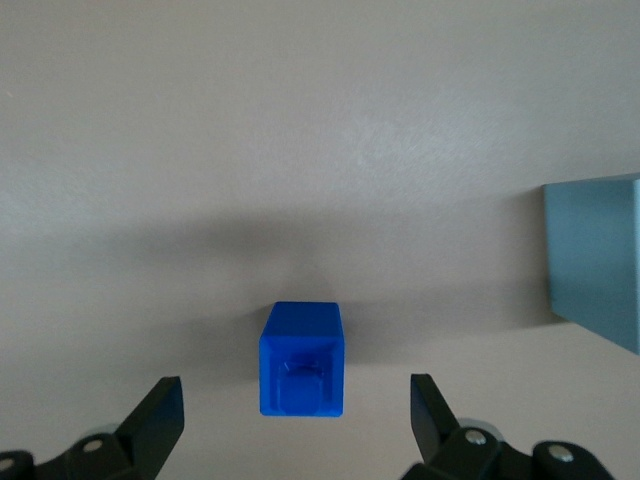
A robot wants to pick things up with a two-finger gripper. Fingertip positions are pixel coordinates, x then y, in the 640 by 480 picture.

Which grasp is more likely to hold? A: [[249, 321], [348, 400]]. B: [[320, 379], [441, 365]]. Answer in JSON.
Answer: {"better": "A", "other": "finger_hits_object"}

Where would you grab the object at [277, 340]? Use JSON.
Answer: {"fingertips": [[247, 357], [361, 358]]}

